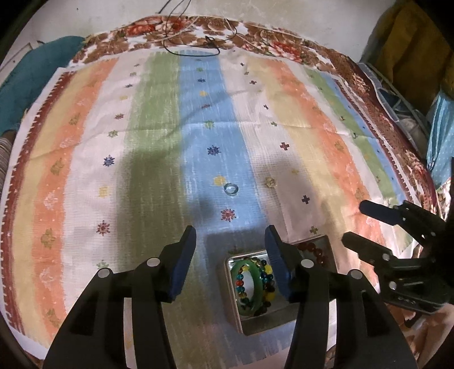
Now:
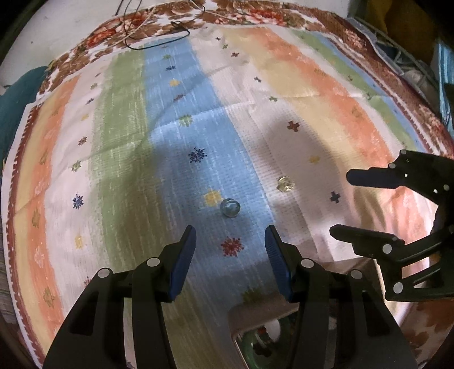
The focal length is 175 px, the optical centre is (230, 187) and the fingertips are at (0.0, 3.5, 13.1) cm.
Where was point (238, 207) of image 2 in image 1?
[236, 190]
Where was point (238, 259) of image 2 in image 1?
[231, 224]
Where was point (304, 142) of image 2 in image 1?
[290, 158]
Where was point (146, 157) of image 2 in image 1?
[175, 142]
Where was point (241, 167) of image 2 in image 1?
[243, 165]
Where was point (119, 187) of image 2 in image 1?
[149, 158]
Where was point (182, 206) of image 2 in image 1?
[197, 182]
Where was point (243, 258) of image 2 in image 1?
[234, 224]
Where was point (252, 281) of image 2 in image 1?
[238, 243]
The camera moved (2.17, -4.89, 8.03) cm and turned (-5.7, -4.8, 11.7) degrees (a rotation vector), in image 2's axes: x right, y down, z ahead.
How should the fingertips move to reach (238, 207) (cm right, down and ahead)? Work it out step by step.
In image 1: (236, 190)
Lens distortion: small
Corrected for the turn = (236, 190) rotated by (5.7, 4.8, -11.7) degrees = (249, 170)
Disparity in y = 170 - 207 = -37 px
Pixels from centre = 170 - 187 = -17 px
Depth = (focal length · move down - pixels from centre · move ahead) / disparity = (175 · (-4.89) - (-17) · 8.03) / (-37) = (-855.75 - (-136.51)) / (-37) = -719.24 / (-37) = 19.4 cm
Right of the camera = (x - centre x) · depth / focal length = (238 - 230) · 19.4 / 175 = 0.9 cm
Down from the camera = (y - centre y) · depth / focal length = (207 - 187) · 19.4 / 175 = 2.2 cm
Offset = (right, down, depth) - fingertips = (0.9, 2.2, 19.4) - (0.0, 3.5, 13.1) = (0.9, -1.3, 6.3) cm
Between the fingers? no
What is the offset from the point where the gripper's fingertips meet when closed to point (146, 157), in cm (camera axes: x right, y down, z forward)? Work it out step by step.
In image 1: (175, 142)
Lens distortion: too large to triangulate
Depth ≈ 20.8 cm
Right of the camera ≈ -11.0 cm
Down from the camera ≈ -4.0 cm
Offset = (right, down, depth) - fingertips = (-11.0, -4.0, 20.8) - (0.0, 3.5, 13.1) = (-11.0, -7.5, 7.7) cm
Between the fingers? no
